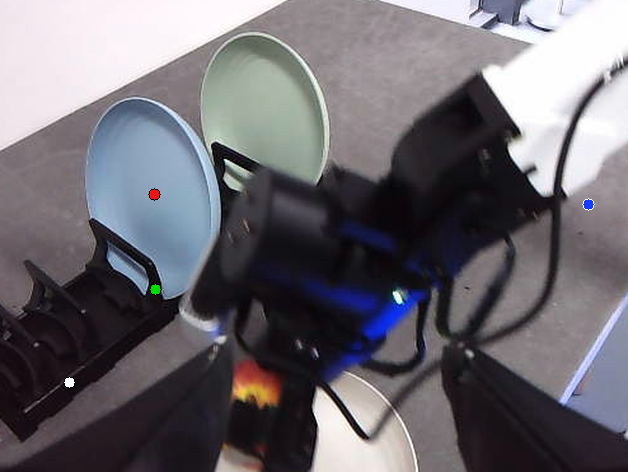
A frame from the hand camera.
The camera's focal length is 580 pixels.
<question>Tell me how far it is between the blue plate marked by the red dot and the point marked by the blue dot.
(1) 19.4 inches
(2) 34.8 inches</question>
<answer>1</answer>
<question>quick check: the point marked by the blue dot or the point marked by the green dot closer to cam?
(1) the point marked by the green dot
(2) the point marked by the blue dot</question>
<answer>1</answer>
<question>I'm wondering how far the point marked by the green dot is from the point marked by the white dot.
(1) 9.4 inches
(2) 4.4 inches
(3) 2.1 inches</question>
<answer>2</answer>
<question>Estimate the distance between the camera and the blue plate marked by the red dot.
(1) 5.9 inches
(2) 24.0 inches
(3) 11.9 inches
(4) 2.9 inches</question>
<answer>2</answer>
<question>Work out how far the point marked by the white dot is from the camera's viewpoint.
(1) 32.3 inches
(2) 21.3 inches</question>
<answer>2</answer>
